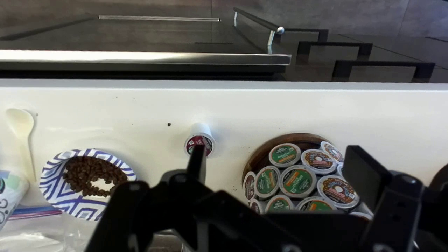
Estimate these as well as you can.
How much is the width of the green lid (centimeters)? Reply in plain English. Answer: I'd put it at 4.9cm.
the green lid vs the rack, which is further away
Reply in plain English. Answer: The rack is more distant.
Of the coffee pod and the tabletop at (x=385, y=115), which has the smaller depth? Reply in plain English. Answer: I'd say the coffee pod.
